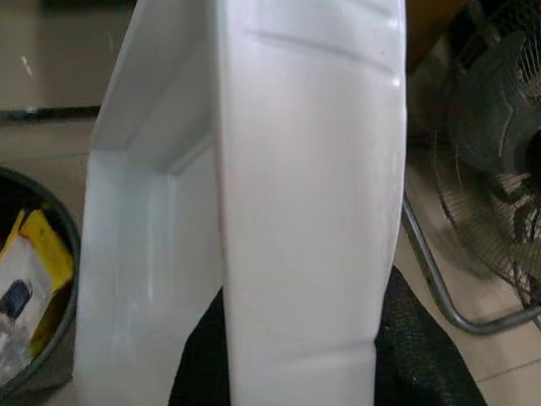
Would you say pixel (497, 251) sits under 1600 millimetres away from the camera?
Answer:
Yes
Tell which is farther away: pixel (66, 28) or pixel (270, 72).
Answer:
pixel (66, 28)
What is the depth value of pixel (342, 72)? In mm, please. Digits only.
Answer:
66
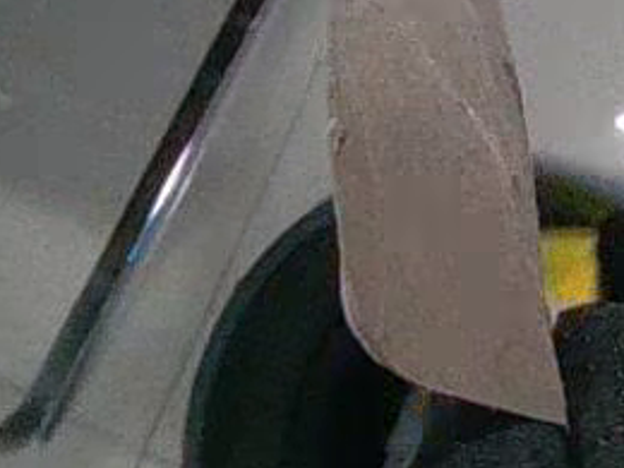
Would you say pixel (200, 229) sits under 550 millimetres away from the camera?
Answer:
No
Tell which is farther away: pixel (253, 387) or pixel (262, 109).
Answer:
pixel (262, 109)
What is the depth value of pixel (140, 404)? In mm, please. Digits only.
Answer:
771
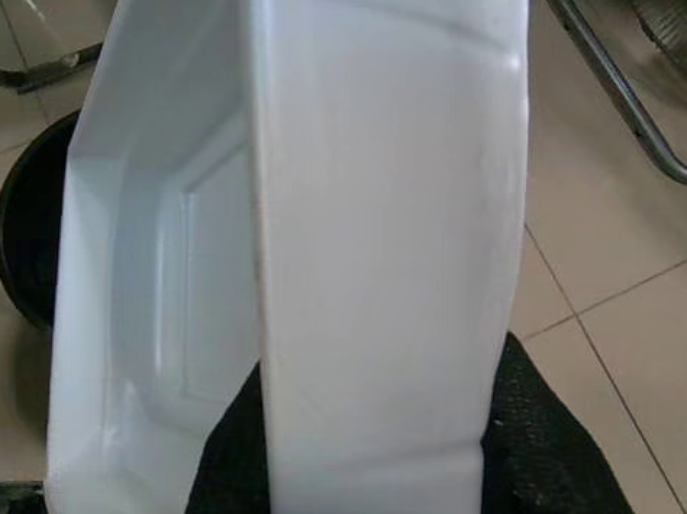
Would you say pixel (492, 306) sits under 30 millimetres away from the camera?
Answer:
No
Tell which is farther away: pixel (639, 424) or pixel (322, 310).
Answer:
pixel (639, 424)
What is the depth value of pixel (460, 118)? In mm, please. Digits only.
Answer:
61
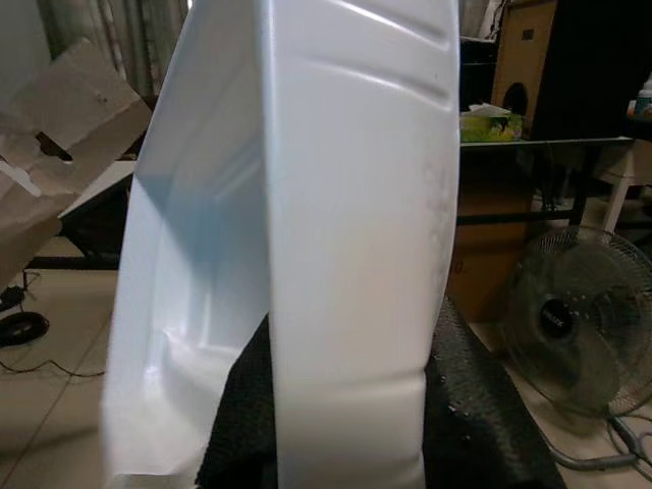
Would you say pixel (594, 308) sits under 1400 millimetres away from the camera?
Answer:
Yes
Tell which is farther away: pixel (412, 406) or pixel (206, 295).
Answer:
pixel (206, 295)
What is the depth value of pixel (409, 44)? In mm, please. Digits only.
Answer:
62
